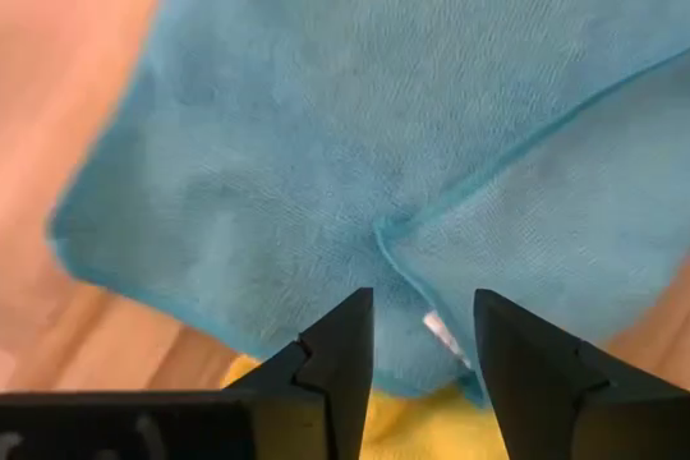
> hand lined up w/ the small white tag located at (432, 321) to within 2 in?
Yes.
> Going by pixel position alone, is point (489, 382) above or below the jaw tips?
Below.
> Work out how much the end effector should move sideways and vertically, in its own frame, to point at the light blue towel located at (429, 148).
0.6 cm right / 3.2 cm up.
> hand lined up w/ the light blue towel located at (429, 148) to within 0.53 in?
No.
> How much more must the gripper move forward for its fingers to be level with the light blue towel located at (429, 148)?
Roughly 6.1 cm.
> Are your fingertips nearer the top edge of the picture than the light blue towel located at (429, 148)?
No.
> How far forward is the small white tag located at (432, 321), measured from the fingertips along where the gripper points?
About 4.0 cm.
